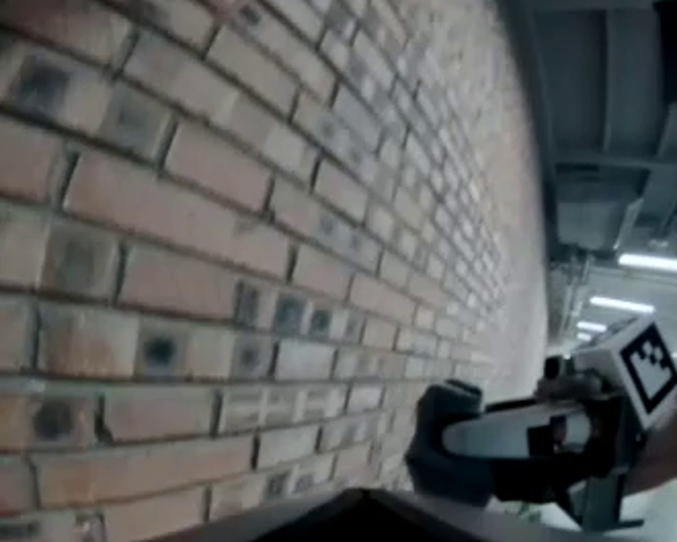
Looking at this photo, what's the depth of pixel [505, 251]?
a. 0.555 meters
b. 0.868 meters
c. 2.127 meters
d. 1.359 meters
d.
Find the real distance, not the image one, between pixel [419, 187] and pixel [417, 368].
a. 0.406 meters
b. 0.193 meters
a.
Range to pixel [286, 60]?
a. 0.573 meters
b. 0.354 meters
b.
